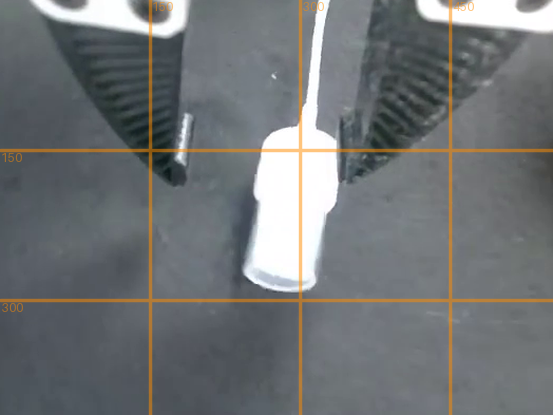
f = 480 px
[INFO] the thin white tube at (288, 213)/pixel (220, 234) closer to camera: thin white tube at (288, 213)
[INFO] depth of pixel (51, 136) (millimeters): 155
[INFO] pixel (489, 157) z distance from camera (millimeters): 157
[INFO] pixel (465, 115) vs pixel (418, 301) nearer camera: pixel (418, 301)
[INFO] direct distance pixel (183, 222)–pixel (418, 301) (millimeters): 69
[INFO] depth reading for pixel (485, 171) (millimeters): 153
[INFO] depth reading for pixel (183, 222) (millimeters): 138
